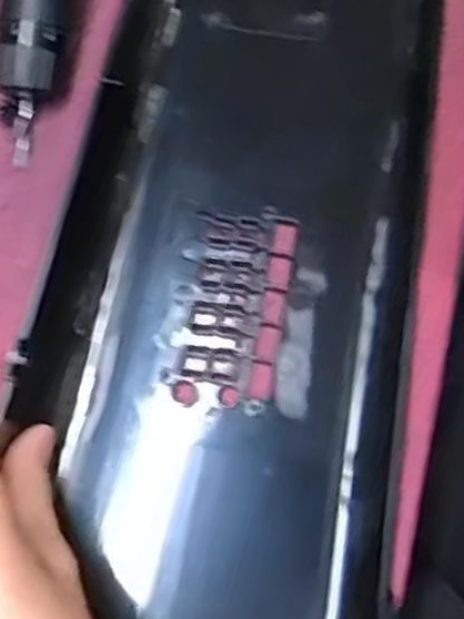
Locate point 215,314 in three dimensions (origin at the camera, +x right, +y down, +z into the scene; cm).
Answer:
(-0.6, 0.1, 33.9)

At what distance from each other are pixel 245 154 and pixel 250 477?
0.452 ft

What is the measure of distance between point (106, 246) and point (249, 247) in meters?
0.062

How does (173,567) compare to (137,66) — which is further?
(137,66)

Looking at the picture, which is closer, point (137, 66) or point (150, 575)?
point (150, 575)

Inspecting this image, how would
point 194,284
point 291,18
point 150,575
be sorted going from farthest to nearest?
point 291,18, point 194,284, point 150,575

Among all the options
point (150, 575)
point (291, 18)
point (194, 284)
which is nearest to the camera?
point (150, 575)

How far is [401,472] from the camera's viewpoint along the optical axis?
320 millimetres

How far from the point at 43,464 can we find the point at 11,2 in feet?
0.663

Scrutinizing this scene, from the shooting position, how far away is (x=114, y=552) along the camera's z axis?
31.4cm

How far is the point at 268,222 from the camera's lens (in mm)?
350

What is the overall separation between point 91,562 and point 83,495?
0.078 feet

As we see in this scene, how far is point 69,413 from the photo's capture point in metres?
0.332

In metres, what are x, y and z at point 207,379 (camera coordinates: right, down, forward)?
(-0.010, 0.027, 0.331)

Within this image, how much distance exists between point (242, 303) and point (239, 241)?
2.8cm

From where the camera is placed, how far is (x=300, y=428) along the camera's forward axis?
32.5 centimetres

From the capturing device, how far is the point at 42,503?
28.8 centimetres

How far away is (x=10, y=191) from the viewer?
14.40 inches

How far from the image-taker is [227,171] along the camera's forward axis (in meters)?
0.357

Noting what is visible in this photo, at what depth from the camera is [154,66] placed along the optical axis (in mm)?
371

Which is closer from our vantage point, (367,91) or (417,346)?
(417,346)

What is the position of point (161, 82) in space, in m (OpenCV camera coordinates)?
(-0.033, -0.107, 0.369)
